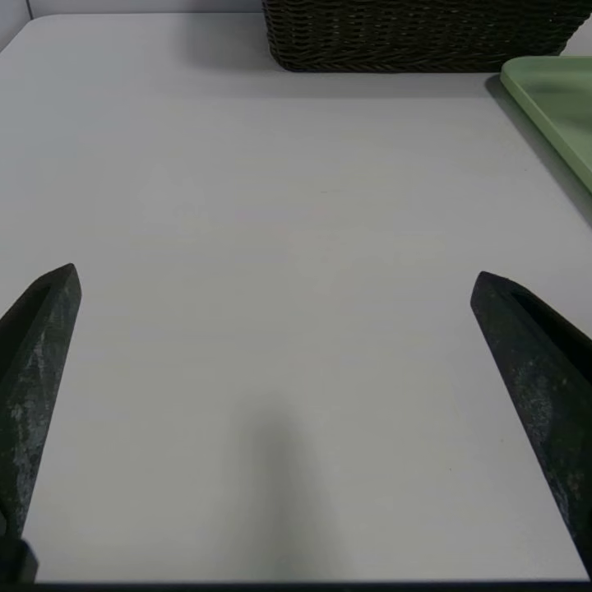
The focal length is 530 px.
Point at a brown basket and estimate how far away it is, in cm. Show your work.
Pixel: (331, 35)
Endpoints: (268, 36), (570, 36)
Size in the image = 570 − 268 = 302 px
Actual size ≈ 23.5 cm
Depth = focal length × actual size ÷ size in the image = 530 × 23.5 ÷ 302 = 41.2 cm
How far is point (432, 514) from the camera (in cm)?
17.6
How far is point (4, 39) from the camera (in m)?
0.510
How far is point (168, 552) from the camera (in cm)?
16.9
